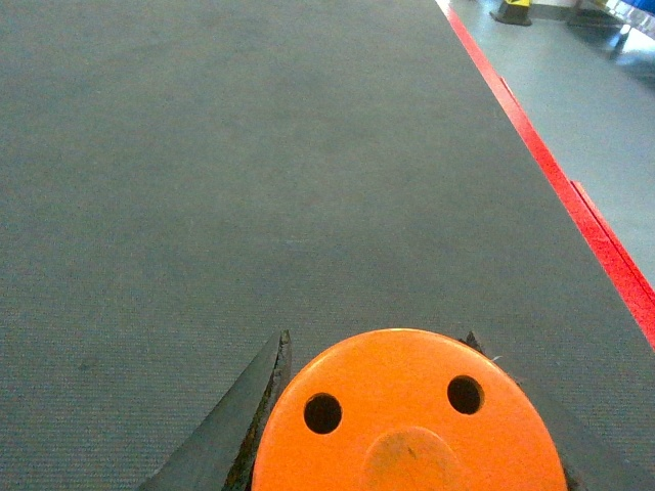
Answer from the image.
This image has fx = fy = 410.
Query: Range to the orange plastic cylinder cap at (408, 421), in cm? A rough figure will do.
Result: 6
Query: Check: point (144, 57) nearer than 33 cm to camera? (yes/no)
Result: No.
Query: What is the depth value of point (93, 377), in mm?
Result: 246
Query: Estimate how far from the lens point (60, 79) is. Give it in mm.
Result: 500
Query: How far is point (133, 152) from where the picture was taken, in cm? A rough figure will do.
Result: 41
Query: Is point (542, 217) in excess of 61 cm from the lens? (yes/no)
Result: No.
